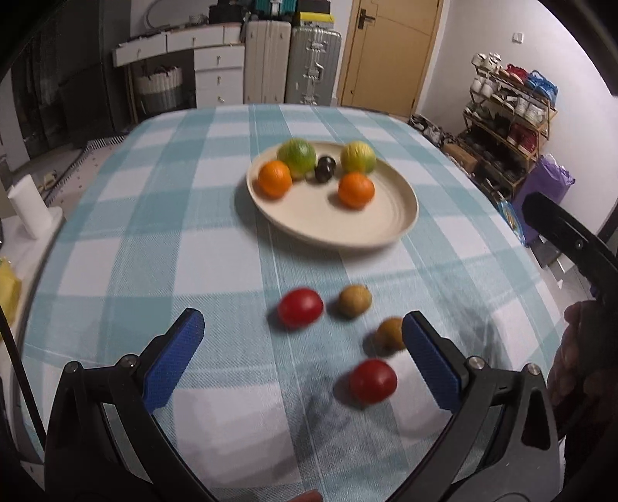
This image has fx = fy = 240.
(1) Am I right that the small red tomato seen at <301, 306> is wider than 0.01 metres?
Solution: Yes
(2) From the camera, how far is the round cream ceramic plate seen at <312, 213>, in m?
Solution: That's 0.271 metres.
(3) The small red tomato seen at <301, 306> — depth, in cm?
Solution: 16.8 centimetres, roughly.
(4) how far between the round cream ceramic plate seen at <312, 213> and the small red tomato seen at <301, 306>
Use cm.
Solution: Just about 13.1 centimetres.
